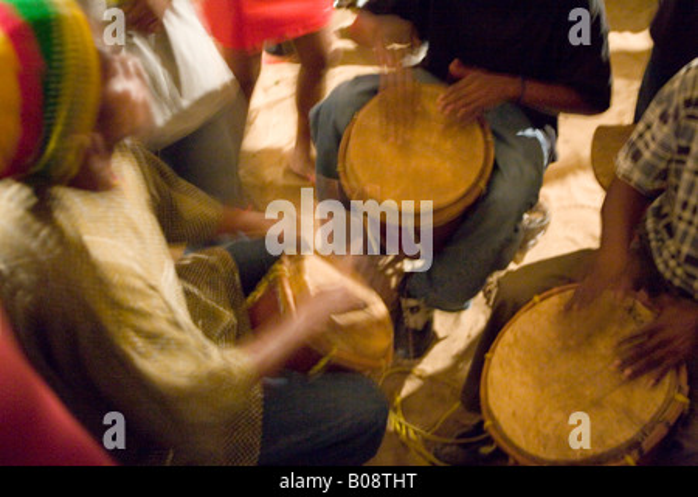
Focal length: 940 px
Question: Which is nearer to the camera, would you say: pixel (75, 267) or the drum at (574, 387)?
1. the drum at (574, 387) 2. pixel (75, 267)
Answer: 2

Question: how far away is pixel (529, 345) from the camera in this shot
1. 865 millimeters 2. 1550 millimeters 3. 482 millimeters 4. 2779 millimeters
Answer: 2

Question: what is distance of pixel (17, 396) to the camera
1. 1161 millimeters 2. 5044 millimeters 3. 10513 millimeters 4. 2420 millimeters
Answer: 1

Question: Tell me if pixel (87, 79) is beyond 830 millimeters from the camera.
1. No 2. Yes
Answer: 2

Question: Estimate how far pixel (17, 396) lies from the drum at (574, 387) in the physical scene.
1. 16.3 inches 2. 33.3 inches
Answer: 2

